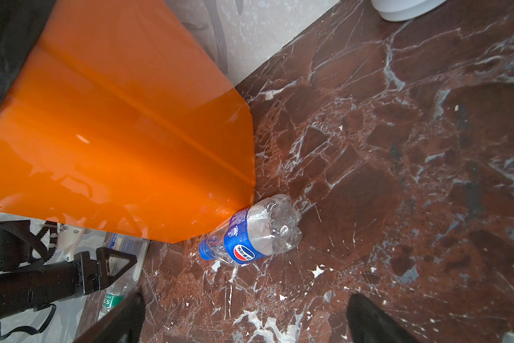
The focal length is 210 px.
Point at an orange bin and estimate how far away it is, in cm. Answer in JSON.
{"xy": [113, 144], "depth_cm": 17.1}
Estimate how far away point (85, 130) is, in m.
0.156
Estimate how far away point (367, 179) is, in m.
0.219
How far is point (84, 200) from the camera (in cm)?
23.0
